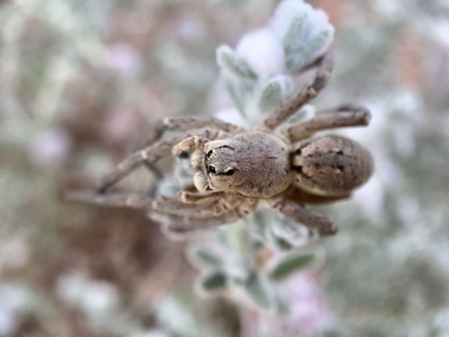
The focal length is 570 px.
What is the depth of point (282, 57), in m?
0.078
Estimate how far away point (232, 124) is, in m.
0.084
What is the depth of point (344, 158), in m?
0.081
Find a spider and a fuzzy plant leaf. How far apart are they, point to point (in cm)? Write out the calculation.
Spider: at (250, 166), depth ≈ 7.9 cm
Fuzzy plant leaf: at (290, 266), depth ≈ 9.4 cm
Offset across the image ≈ 1.8 cm
Depth offset = 9.4 - 7.9 = 1.5 cm
Straight-line distance = √(offset across the image² + depth offset²) = √(1.8² + 1.5²) = 2.3 cm
